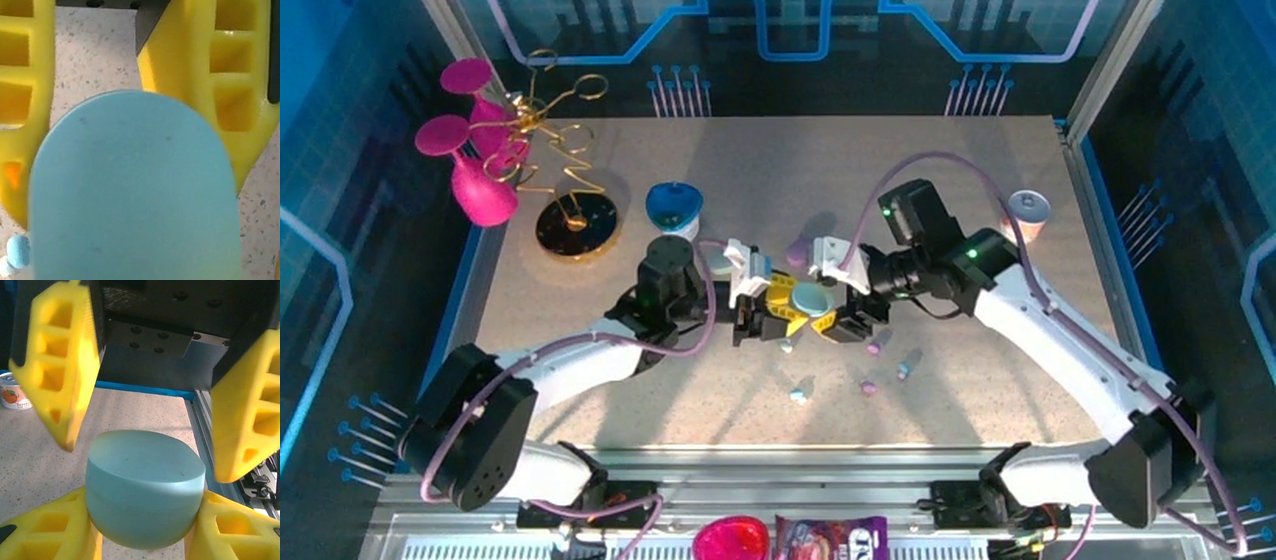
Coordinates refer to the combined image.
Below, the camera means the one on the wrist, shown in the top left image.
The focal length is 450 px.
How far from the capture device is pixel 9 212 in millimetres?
96

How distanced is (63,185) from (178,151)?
0.074 ft

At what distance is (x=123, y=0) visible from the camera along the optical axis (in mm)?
151

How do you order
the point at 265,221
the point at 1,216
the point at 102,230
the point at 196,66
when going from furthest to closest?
the point at 265,221 → the point at 1,216 → the point at 196,66 → the point at 102,230

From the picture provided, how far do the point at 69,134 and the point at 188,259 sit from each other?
0.032m

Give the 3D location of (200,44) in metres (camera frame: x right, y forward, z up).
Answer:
(0.014, 0.103, 0.022)

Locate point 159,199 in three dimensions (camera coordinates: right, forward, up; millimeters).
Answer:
(4, 85, -11)

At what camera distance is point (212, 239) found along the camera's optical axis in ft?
0.283

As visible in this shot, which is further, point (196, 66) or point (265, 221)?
point (265, 221)

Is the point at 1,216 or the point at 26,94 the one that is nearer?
the point at 26,94

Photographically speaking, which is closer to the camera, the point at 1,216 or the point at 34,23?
the point at 34,23

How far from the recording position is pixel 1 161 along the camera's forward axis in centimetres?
9.4

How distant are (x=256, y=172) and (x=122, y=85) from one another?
122 mm

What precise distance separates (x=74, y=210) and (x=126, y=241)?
0.011m

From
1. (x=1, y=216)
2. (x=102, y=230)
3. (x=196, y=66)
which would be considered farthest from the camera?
(x=1, y=216)

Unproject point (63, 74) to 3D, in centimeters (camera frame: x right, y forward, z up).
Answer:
(-6.2, 35.3, 5.3)

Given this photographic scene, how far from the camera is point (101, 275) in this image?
0.083 metres

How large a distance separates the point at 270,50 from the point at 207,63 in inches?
0.62

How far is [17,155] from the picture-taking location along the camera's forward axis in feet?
0.310

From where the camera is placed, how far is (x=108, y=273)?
0.274 feet

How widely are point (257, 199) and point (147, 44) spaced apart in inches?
8.83

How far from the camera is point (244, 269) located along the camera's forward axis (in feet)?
1.049

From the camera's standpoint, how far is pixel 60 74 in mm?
353
